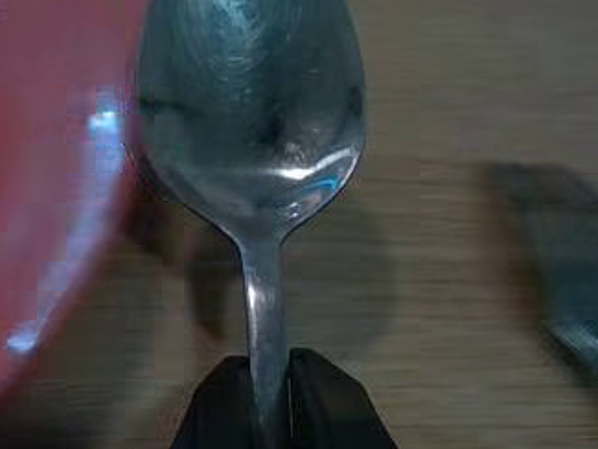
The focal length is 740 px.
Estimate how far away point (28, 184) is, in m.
0.123
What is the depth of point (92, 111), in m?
0.129
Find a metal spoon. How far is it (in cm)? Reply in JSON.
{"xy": [251, 74], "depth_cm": 12.2}
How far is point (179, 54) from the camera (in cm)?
12.4
